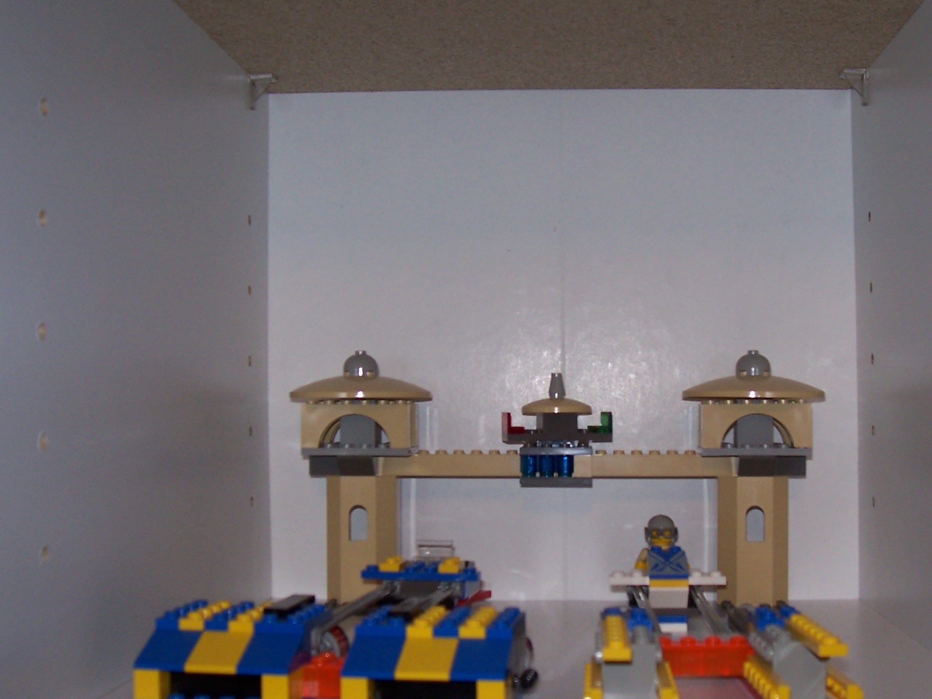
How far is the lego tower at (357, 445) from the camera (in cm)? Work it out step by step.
Edges: (364, 352), (340, 600)
Real span ≈ 11.2 cm
Span in pixels = √((364 − 340)² + (600 − 352)²) = 249 px
Focal length ≈ 1260 px
Depth = focal length × real span / span in pixels = 1260 × 11.2 / 249 = 56.7 cm
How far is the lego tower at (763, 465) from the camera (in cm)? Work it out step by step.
Edges: (738, 359), (786, 599)
Real span ≈ 10.9 cm
Span in pixels = √((786 − 738)² + (599 − 359)²) = 245 px
Depth = focal length × real span / span in pixels = 1260 × 10.9 / 245 = 56.1 cm
